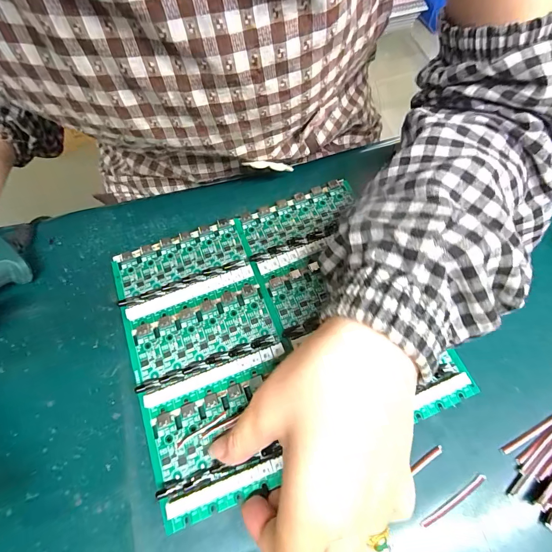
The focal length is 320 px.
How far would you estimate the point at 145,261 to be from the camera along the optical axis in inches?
10.06

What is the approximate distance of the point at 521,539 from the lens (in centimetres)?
18.1

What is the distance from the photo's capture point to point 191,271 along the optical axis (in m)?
0.252

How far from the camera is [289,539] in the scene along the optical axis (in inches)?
5.37

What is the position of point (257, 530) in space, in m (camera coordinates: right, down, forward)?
(-0.010, 0.135, 0.172)

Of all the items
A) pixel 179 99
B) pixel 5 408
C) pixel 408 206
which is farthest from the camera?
pixel 5 408

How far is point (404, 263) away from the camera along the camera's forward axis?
0.491 feet

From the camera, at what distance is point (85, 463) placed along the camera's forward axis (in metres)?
0.205

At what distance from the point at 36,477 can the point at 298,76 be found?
0.288 m

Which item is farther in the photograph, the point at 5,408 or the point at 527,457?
the point at 5,408

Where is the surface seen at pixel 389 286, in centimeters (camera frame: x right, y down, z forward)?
(5.1, 0.5, 14.4)

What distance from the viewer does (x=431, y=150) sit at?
18.5 centimetres

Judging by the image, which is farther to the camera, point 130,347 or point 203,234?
point 203,234

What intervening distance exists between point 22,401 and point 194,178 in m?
0.207

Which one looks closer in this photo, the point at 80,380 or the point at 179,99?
the point at 179,99

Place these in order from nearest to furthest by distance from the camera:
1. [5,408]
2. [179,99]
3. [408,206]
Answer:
[408,206] < [179,99] < [5,408]

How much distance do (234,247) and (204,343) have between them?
78mm

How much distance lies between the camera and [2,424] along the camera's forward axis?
216 mm

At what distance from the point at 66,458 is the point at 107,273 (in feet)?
0.420

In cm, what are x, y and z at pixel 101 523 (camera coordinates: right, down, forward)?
(-10.4, 14.8, 19.3)

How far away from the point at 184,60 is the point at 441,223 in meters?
0.152

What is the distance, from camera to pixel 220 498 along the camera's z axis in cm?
19.2

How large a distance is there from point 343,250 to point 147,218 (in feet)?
0.572
